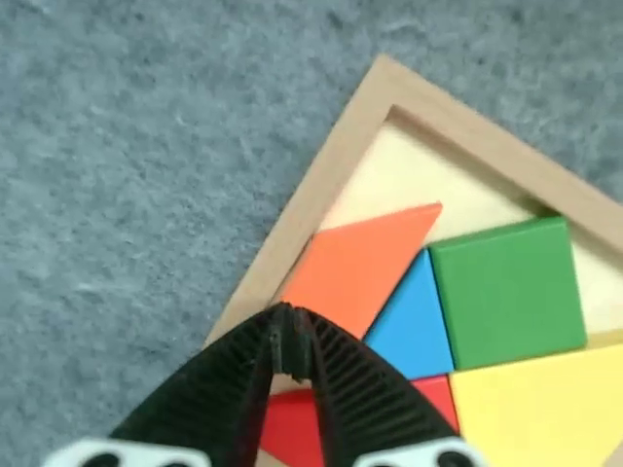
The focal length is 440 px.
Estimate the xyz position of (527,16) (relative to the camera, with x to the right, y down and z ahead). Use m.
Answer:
(0.054, -0.058, 0.116)

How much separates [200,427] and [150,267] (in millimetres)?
65

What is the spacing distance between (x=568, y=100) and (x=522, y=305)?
0.06 meters

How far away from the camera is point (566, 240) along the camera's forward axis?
0.373ft

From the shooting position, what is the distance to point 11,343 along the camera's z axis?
0.14 meters

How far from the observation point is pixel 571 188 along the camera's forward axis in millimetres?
113

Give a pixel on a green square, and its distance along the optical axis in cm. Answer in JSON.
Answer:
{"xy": [508, 290], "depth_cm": 11.6}

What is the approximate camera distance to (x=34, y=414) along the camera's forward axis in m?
0.14

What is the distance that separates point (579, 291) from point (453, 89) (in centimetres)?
6.6

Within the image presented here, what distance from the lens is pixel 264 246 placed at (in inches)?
4.75

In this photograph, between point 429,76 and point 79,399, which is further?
point 79,399

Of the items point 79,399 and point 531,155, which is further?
point 79,399

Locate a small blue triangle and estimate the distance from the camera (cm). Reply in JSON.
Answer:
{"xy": [414, 322], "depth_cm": 11.9}

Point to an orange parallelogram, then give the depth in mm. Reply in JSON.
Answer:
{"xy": [355, 264], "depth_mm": 119}

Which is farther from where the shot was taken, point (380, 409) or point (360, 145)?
point (360, 145)

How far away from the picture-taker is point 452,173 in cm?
12.0

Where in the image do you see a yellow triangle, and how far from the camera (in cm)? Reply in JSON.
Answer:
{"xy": [535, 410], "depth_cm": 12.1}

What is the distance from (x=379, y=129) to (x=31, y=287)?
116mm

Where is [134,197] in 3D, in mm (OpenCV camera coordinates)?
(-56, -11, 130)

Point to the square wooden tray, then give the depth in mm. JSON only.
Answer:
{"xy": [321, 186], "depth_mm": 118}

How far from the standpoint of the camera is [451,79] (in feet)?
0.39

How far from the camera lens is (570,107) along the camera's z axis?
11.9 centimetres
